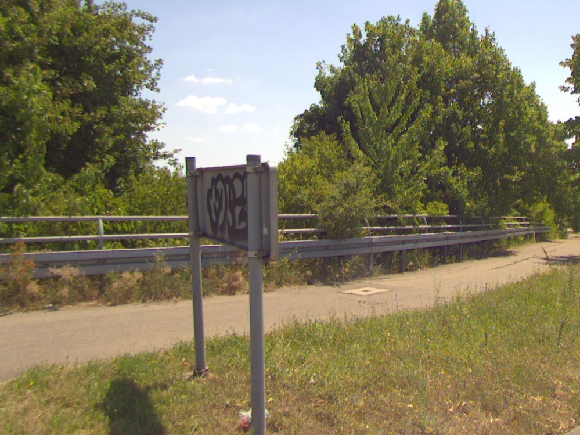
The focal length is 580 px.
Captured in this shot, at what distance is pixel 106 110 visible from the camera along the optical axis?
34.9 ft

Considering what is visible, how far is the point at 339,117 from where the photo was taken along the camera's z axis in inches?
637

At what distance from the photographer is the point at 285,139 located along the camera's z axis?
64.7 feet

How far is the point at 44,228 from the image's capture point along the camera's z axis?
843cm

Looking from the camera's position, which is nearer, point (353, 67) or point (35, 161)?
point (35, 161)

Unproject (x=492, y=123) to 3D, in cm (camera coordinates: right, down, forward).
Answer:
(720, -318, 1972)

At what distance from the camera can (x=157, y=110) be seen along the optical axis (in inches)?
450

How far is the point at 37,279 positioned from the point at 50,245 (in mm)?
695

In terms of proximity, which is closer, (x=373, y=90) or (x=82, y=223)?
(x=82, y=223)

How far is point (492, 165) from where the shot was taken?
60.0 ft

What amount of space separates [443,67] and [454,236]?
4779mm

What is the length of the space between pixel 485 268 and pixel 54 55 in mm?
9308

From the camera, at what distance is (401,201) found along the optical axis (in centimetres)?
1277

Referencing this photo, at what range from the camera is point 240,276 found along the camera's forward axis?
338 inches

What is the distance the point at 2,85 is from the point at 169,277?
3690 mm

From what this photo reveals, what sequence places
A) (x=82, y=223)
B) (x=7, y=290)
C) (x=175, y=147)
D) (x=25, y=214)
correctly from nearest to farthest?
(x=7, y=290)
(x=82, y=223)
(x=25, y=214)
(x=175, y=147)

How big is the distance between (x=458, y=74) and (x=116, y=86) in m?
11.2

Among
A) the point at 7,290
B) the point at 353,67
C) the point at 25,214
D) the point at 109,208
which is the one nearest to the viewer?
the point at 7,290

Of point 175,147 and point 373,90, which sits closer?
point 175,147

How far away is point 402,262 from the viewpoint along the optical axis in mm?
12376

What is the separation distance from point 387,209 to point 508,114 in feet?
24.9

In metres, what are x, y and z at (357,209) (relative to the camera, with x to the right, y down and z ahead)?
(1.26, -0.13, 10.51)

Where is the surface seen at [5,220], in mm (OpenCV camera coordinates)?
(-3660, 31, 7972)
